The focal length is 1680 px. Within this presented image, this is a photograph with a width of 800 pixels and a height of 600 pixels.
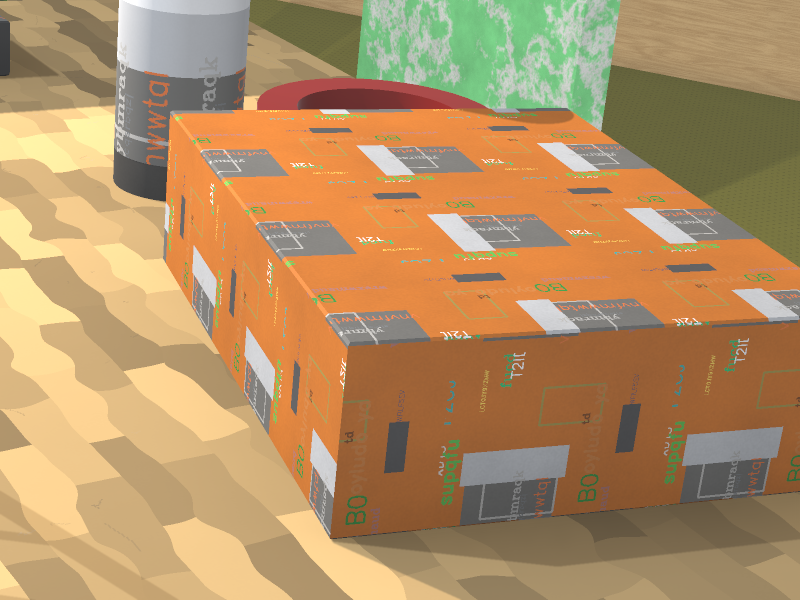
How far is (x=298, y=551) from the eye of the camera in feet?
1.479

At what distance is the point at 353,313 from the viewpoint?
453 mm

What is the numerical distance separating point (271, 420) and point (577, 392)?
97mm

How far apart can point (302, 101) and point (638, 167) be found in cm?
21.9

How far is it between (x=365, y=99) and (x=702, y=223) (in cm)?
28.1

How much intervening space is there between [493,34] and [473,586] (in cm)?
221.1

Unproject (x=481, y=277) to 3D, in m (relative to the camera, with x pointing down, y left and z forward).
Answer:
(-0.007, -0.024, 0.487)

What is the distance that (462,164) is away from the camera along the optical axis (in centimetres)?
58.5

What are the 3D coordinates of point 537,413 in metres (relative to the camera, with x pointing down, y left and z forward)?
(0.031, -0.038, 0.464)

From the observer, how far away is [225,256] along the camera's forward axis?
547 millimetres

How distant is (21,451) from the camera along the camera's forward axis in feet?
1.597

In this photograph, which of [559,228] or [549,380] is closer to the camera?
[549,380]

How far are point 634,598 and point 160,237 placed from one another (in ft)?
0.925

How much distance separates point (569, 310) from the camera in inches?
18.52

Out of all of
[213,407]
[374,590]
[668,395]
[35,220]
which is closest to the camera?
[374,590]

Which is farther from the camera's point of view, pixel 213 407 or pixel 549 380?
pixel 213 407

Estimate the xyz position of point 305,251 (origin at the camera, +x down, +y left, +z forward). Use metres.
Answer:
(-0.014, 0.028, 0.493)

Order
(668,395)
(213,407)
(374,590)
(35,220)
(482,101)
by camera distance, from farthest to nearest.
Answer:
1. (482,101)
2. (35,220)
3. (213,407)
4. (668,395)
5. (374,590)

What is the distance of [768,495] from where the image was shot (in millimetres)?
507

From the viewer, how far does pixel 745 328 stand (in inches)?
18.81

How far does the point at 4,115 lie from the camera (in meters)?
0.782

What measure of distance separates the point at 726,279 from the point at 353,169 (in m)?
0.136

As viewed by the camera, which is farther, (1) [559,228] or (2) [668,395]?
(1) [559,228]
